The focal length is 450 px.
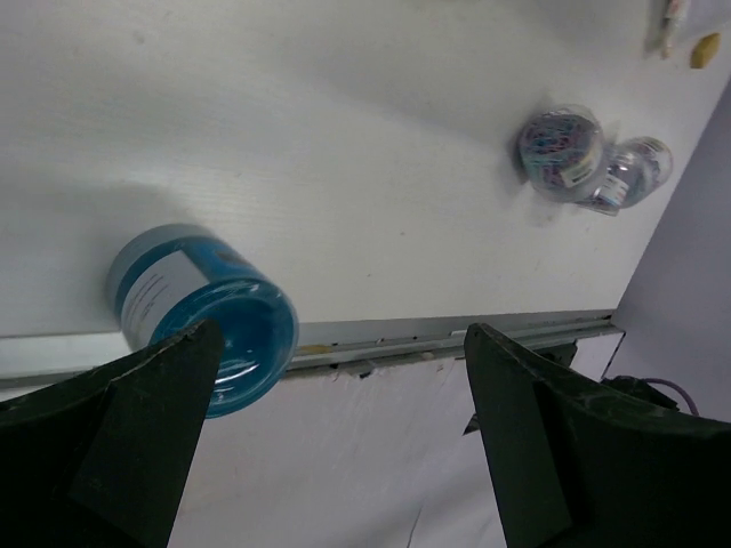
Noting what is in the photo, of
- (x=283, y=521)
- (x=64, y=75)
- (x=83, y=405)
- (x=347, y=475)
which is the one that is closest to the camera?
(x=83, y=405)

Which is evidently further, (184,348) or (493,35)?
(493,35)

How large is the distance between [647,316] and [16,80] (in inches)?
33.07

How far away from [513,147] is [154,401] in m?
0.336

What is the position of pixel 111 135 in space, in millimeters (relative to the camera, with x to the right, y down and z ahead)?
(-102, -59, 184)

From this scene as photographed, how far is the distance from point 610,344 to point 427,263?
1.813ft

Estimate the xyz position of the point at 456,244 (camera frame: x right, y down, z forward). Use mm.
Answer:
(81, -27, 365)

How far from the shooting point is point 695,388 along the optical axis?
0.689m

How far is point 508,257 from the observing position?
16.75 inches

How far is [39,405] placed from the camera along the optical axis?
0.249 ft

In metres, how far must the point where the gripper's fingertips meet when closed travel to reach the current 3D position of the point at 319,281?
0.142

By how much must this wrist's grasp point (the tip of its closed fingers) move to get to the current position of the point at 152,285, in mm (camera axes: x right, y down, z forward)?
(-73, -14, 23)

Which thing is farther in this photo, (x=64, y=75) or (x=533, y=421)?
(x=64, y=75)

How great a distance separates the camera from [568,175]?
338mm

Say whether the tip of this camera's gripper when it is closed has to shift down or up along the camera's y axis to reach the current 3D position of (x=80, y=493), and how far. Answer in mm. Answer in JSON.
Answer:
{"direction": "down", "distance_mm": 20}

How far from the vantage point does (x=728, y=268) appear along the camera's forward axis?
65.1cm

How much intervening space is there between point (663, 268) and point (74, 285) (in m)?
0.801

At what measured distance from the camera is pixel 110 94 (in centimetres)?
17.8

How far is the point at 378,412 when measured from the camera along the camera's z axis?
0.392m

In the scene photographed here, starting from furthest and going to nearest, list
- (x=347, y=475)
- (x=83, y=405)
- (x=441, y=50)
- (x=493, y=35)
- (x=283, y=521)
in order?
(x=347, y=475) → (x=283, y=521) → (x=493, y=35) → (x=441, y=50) → (x=83, y=405)

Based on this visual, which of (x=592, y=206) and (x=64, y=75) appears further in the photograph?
(x=592, y=206)

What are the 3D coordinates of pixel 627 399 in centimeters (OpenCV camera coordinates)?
(5.0, 2.2, 8.2)

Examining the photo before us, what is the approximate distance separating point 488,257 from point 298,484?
25.3cm

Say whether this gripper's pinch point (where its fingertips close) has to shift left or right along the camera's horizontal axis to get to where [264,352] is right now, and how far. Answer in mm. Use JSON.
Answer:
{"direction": "left", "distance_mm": 34}

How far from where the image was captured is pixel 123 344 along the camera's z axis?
230mm

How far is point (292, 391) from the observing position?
0.313 meters

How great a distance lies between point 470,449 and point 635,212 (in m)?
0.377
